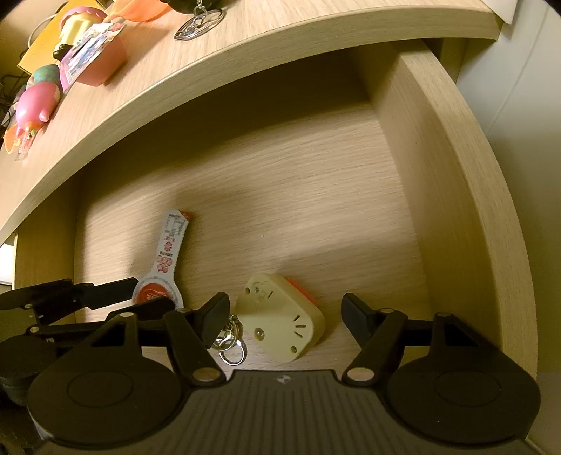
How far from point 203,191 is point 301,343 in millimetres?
140

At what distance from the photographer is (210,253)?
19.1cm

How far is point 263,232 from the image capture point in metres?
0.182

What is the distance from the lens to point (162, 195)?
0.214 meters

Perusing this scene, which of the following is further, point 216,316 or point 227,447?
point 216,316

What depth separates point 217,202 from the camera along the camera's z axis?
19.7 cm

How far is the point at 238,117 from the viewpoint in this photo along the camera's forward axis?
20.7 centimetres

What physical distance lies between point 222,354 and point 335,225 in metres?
0.115

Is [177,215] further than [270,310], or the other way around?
[177,215]

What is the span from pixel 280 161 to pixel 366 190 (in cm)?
6.6

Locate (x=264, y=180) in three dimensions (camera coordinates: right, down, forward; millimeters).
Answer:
(-15, -46, 189)

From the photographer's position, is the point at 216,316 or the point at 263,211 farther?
the point at 263,211

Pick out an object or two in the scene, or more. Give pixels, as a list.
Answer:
- cream keyring [280,316]
- drawer [438,195]

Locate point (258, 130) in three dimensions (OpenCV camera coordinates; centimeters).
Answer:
(-2.2, -9.1, 19.9)

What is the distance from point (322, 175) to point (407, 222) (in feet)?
0.218

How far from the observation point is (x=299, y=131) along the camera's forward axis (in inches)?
7.41

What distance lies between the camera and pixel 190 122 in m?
0.223

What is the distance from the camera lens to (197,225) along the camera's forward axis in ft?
0.651
